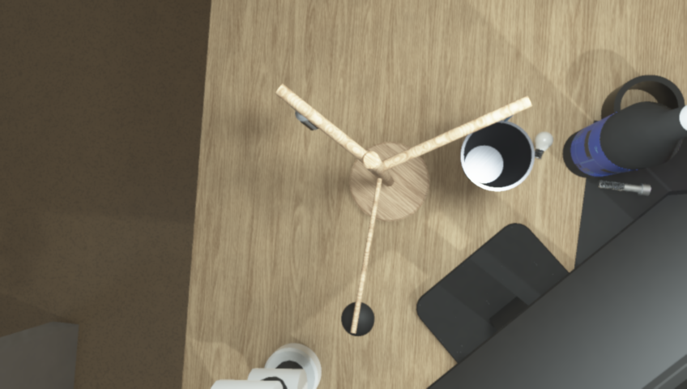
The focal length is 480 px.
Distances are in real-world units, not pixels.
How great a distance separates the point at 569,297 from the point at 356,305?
245mm

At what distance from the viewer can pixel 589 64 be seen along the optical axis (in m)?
0.74

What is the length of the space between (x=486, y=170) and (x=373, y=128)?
0.689ft

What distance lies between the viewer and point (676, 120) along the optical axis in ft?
1.50

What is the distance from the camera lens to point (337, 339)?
0.78 meters

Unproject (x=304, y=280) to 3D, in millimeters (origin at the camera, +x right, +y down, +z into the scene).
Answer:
(-65, 143, 791)

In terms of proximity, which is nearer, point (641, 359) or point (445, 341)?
point (641, 359)

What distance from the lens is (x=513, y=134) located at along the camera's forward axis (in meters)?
0.56

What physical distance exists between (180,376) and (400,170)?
4.014 ft

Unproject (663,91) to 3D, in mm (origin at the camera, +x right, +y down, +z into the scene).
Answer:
(463, -149, 688)

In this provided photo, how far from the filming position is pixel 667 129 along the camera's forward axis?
477 mm

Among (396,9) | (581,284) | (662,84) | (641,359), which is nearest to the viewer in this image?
(641,359)

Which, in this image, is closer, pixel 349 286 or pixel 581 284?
pixel 581 284

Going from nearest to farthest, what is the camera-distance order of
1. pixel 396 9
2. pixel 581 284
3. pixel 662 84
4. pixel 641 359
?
pixel 641 359 < pixel 581 284 < pixel 662 84 < pixel 396 9

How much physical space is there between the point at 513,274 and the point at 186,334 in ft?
1.80

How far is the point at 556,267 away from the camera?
722mm

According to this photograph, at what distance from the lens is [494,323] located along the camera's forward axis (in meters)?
0.69

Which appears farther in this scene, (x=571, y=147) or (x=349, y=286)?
(x=349, y=286)

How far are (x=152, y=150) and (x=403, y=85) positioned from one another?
1.13 metres

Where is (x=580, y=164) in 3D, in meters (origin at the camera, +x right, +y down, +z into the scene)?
(0.337, -0.043, 0.676)

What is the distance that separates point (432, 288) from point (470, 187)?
0.17 m

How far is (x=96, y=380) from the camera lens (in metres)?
1.63

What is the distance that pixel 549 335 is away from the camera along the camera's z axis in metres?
0.50
